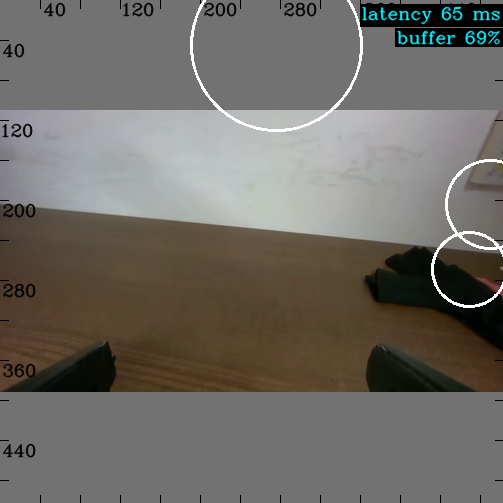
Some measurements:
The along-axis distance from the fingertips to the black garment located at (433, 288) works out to 28.1 centimetres.
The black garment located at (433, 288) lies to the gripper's right.
